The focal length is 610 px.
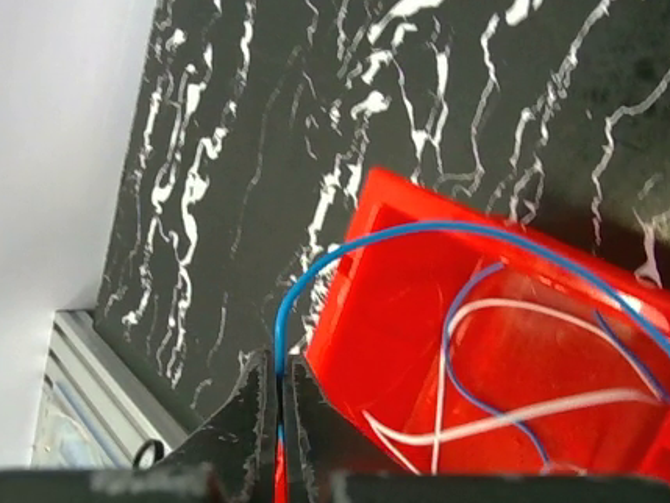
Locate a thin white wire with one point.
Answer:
(516, 414)

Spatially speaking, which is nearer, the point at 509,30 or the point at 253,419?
the point at 253,419

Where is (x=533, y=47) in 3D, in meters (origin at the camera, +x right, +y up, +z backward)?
(0.079, 0.081, -0.256)

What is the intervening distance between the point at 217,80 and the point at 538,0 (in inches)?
8.31

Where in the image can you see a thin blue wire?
(438, 227)

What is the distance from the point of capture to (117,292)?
483 millimetres

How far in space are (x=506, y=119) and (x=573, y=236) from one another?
0.186 ft

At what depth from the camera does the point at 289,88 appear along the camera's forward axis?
1.150 feet

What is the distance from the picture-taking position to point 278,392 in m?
0.117

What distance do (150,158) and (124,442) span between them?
22.6cm

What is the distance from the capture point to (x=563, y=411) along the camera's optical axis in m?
0.241

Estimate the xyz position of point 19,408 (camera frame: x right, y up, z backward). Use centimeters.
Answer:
(-31.6, -15.7, -57.9)

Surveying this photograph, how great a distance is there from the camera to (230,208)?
1.267 ft

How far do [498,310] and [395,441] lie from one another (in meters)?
0.082

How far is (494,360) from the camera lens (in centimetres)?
26.1

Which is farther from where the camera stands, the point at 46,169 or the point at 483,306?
the point at 46,169

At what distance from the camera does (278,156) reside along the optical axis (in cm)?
35.6

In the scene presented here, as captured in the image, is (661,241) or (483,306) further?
(483,306)

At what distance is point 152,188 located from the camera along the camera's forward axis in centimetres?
44.8
